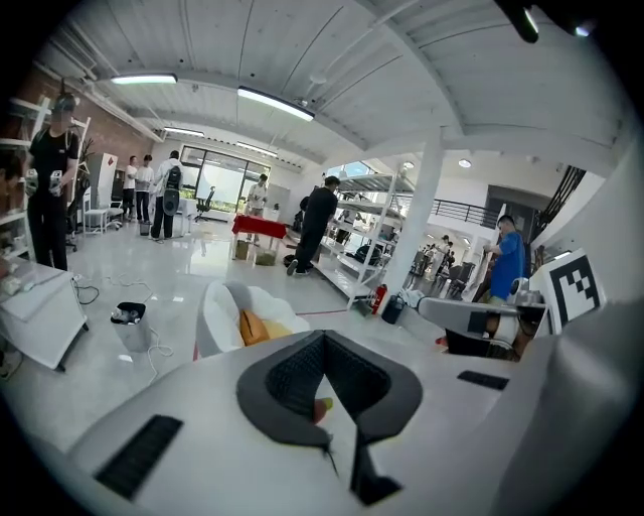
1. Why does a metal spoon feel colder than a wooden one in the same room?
Metal conducts heat away from your hand faster than wood does.
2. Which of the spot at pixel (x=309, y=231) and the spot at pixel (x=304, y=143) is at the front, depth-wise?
spot at pixel (x=309, y=231)
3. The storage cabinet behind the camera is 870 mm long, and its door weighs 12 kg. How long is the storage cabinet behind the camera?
870 mm
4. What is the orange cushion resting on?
The orange cushion is on the white armchair.
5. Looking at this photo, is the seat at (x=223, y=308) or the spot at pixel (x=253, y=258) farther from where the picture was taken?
spot at pixel (x=253, y=258)
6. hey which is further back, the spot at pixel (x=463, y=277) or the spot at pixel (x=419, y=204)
spot at pixel (x=463, y=277)
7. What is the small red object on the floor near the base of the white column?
A fire extinguisher
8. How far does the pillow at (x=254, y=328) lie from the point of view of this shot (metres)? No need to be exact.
0.7
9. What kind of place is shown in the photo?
It is a large, bright indoor workspace with a shiny pale floor and a white ceiling.
